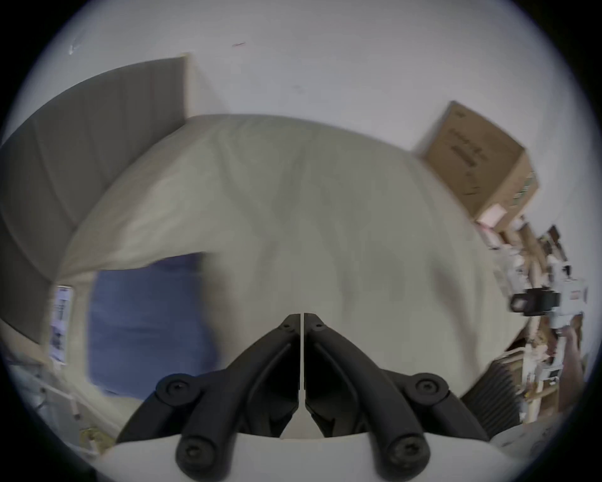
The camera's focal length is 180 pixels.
- camera-to-spot at (254, 270) distance (centimetres): 27.4
- farther one between the spot at (233, 104) and the spot at (328, 241): spot at (233, 104)
- deeper object, the spot at (327, 347) vs the spot at (227, 152): spot at (227, 152)
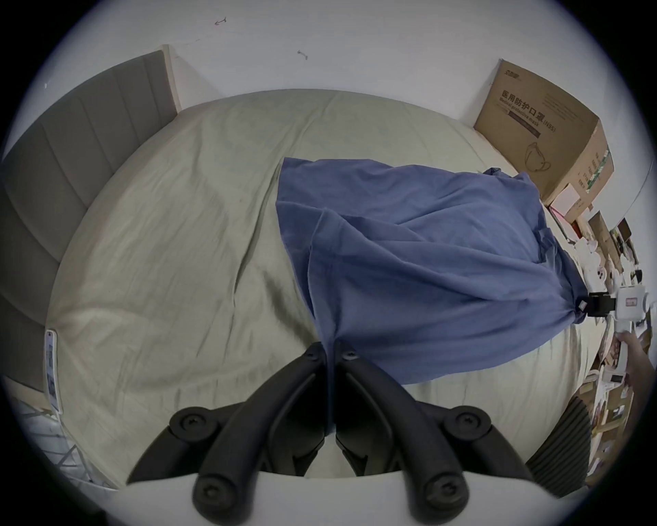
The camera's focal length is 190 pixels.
- camera-to-spot at (442, 109) distance (centimetres): 66.3
- farther one between the spot at (468, 377) and the spot at (335, 118): spot at (335, 118)
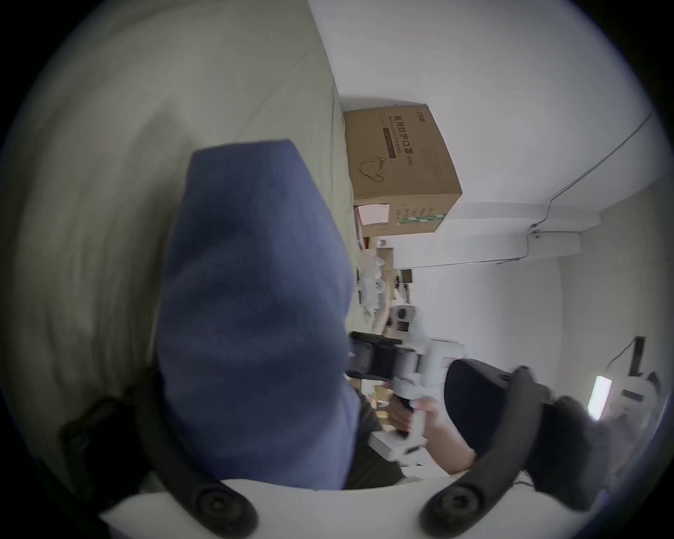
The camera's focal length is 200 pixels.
- camera-to-spot at (412, 102) distance (centimetres): 78.5
- farther one between the spot at (484, 180) and the spot at (402, 116): spot at (484, 180)
